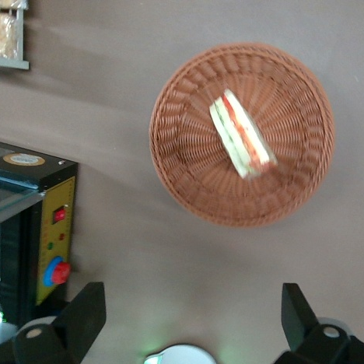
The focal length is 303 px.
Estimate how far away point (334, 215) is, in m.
0.562
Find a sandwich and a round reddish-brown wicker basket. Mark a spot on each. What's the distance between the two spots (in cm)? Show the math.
Sandwich: at (239, 137), depth ≈ 43.9 cm
Round reddish-brown wicker basket: at (186, 180), depth ≈ 53.8 cm
Gap in the image plane ≈ 10.6 cm
Depth gap = 53.8 - 43.9 = 9.9 cm
Total distance = √(gap in the image plane² + depth gap²) = √(10.6² + 9.9²) = 14.5 cm
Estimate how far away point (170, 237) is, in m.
0.605
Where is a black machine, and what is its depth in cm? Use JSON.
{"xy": [15, 225], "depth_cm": 46.3}
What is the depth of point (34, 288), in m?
0.525
